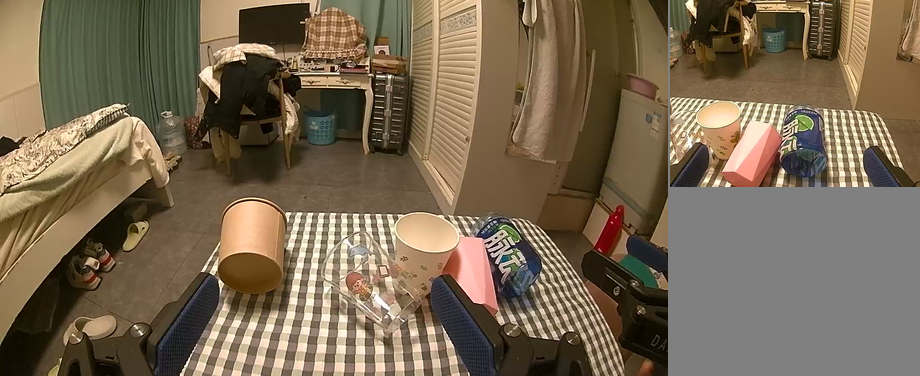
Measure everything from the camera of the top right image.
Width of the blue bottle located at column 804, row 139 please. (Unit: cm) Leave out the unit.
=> 6
